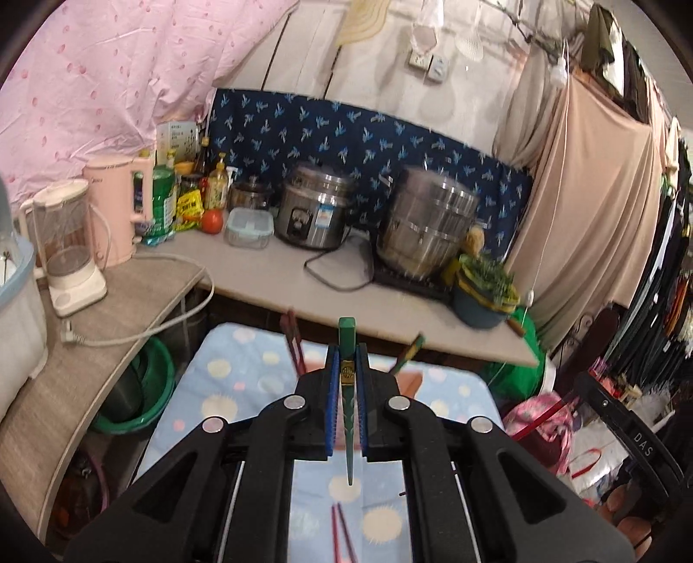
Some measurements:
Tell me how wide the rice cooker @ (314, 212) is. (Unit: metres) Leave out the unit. 0.218
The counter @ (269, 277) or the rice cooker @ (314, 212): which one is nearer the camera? counter
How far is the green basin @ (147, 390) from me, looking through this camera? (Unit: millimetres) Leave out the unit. 526
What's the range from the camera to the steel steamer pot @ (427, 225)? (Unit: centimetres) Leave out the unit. 72.7
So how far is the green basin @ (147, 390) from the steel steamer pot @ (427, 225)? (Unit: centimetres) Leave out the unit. 91.6
